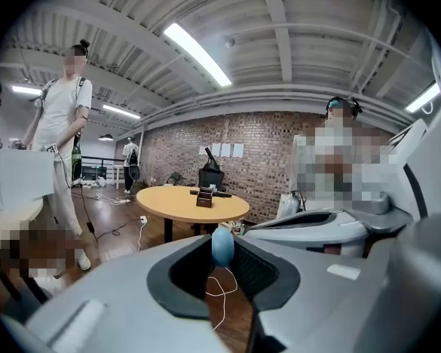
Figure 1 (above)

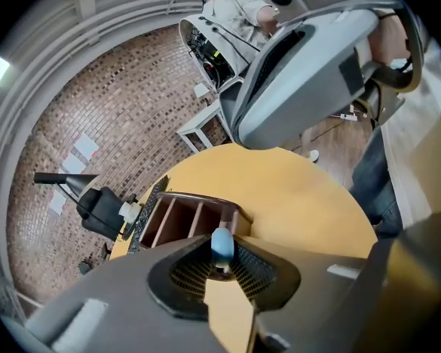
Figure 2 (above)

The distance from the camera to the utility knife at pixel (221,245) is 0.09 meters.
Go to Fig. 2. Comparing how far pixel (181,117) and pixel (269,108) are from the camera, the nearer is pixel (269,108).
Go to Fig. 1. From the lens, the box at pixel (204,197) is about 0.81 meters away.
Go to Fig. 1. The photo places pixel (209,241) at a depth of 0.09 meters.
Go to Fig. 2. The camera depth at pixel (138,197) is 1.43 meters.
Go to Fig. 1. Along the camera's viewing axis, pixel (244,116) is 2.39 meters out.
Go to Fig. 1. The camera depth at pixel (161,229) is 1.62 meters.
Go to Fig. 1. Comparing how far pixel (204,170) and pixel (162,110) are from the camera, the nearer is pixel (204,170).
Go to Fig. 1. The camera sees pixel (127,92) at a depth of 1.98 meters.
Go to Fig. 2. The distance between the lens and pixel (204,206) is 0.17 meters.
